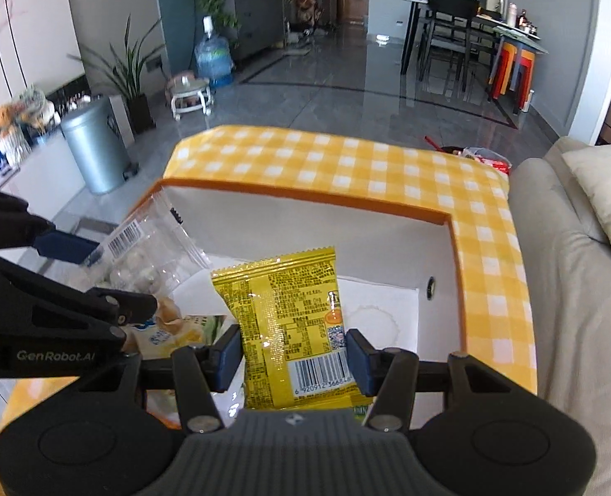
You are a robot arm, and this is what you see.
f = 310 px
Q: What is the depth value of the surface at <547, 246>?
A: About 48.4 cm.
Q: What is the depth value of the surface at <491, 85>?
A: About 204.0 cm.
Q: What is the depth value of the surface at <283, 190>?
A: About 27.6 cm.
Q: What is the depth value of the surface at <183, 315>?
A: About 27.9 cm.
Q: What is the depth value of the surface at <188, 109>?
A: About 166.7 cm.
Q: What is the depth value of the surface at <258, 301>?
A: About 14.3 cm.
